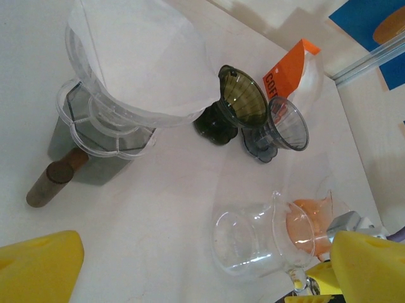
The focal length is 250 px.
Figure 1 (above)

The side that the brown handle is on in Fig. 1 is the left.
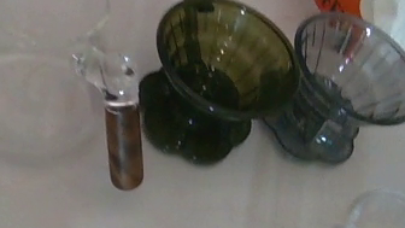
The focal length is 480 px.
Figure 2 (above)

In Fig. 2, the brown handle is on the left.
